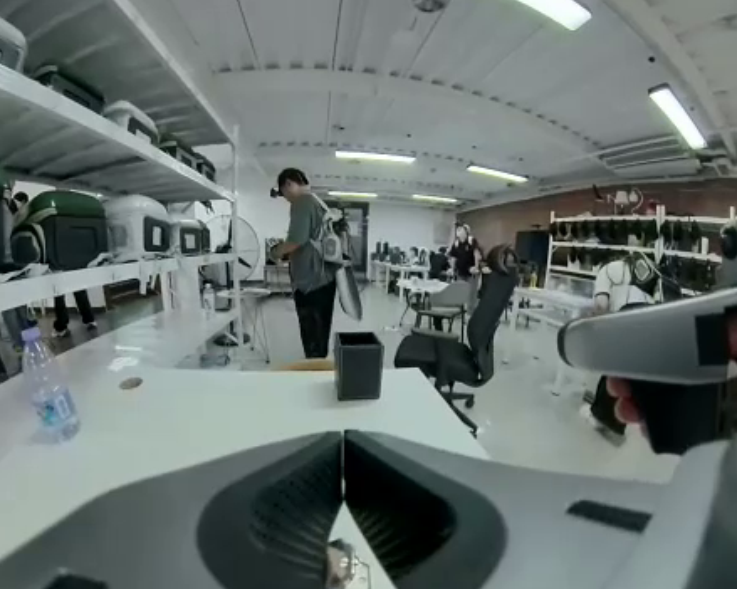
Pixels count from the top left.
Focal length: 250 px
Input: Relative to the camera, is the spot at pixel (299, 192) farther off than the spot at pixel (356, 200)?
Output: no
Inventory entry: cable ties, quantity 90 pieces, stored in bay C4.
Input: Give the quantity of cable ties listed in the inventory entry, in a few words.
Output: 90 pieces
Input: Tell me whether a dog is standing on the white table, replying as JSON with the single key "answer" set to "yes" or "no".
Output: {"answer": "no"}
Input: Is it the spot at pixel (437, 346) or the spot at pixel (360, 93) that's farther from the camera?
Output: The spot at pixel (360, 93).
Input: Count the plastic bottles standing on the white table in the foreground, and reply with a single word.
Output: One
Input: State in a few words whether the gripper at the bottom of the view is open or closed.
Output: Mostly closed, tips touching
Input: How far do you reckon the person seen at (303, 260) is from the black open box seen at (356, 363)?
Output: I get 1.3 meters.
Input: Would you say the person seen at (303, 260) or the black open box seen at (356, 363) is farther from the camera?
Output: My answer is the person.
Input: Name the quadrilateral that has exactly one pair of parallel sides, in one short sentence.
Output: It is called a trapezoid, or a trapezium in British English.
